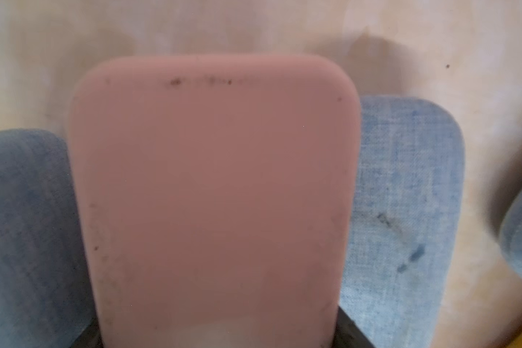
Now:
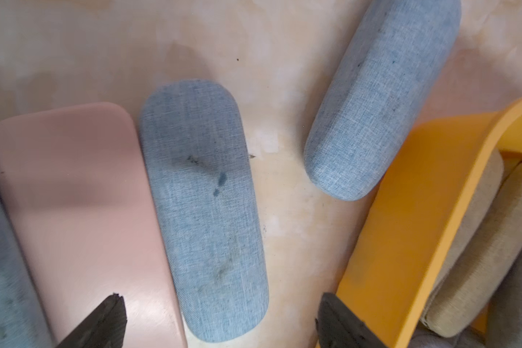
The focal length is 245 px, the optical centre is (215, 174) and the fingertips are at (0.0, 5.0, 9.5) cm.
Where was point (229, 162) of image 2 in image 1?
[435, 233]
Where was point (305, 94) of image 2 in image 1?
out of view
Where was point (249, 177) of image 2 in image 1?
[450, 255]
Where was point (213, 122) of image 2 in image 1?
[430, 171]
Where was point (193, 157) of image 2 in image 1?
[386, 216]
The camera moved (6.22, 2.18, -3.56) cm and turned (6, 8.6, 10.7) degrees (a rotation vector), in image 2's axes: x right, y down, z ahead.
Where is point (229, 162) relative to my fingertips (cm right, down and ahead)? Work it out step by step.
Same point in image 1: (435, 233)
Lens distortion: small
Corrected for the turn = (435, 233) rotated by (-6, -8.6, -10.7) degrees = (388, 217)
Shift in x = 388 − 229 = 159 px
Pixels from centre = 388 − 215 = 173 px
Depth = (focal length × move right − pixels from centre × move ahead) ÷ shift = (245 × 6.22 − 173 × (-3.56)) ÷ 159 = (1523.9 − (-615.88)) ÷ 159 = 2139.78 ÷ 159 = 13.5 cm
Right of the camera = (x − centre x) × depth ÷ focal length = (229 − 215) × 13.5 ÷ 245 = 0.8 cm
Down from the camera = (y − centre y) × depth ÷ focal length = (162 − 174) × 13.5 ÷ 245 = -0.7 cm
Offset = (right, down, depth) − fingertips = (0.8, -0.7, 13.5) − (0.0, 5.0, 9.5) = (0.8, -5.7, 4.0) cm
Between the fingers? no
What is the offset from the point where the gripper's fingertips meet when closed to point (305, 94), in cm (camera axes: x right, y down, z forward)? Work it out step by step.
Same point in image 1: out of view, so can't triangulate
Depth by eye ≈ 17.9 cm
Right of the camera ≈ 6.6 cm
Down from the camera ≈ -5.5 cm
Offset = (right, down, depth) − fingertips = (6.6, -5.5, 17.9) − (0.0, 5.0, 9.5) = (6.6, -10.5, 8.4) cm
Between the fingers? no
